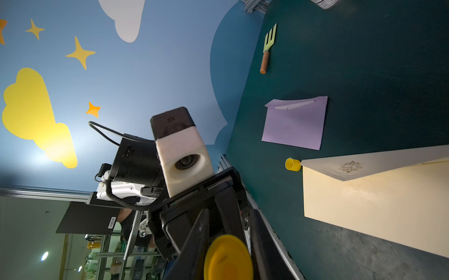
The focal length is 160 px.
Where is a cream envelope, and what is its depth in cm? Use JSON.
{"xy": [381, 194], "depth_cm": 22.4}
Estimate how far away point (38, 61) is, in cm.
56.3
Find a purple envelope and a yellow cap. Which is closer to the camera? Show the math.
Purple envelope: at (295, 118), depth ~ 40.6 cm
Yellow cap: at (228, 264), depth ~ 6.7 cm
Depths: 6.7 < 40.6
Closer: yellow cap
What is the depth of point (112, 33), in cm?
59.8
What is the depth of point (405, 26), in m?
0.235
